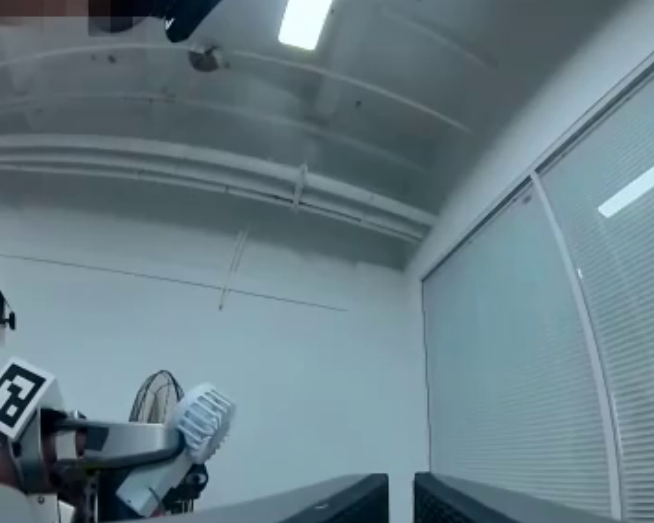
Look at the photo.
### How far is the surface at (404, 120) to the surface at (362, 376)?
about 2.19 metres

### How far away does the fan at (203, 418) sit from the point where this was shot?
about 0.21 metres

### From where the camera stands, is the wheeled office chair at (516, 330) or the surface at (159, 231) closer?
not in this picture

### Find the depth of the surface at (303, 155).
about 2.75 metres

